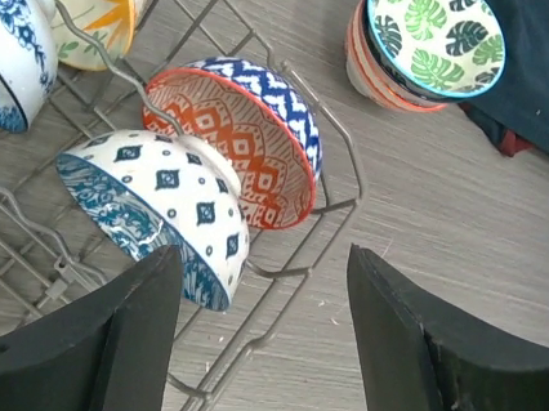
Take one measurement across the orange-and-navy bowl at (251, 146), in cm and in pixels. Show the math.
Actual span ≈ 10.0 cm
Opposite edges: (196, 62), (312, 208)
Span in the image = sqrt((312 - 196)^2 + (208 - 62)^2) = 186 px
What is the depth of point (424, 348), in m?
0.076
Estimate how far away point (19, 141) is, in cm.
30.4
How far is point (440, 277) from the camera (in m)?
0.456
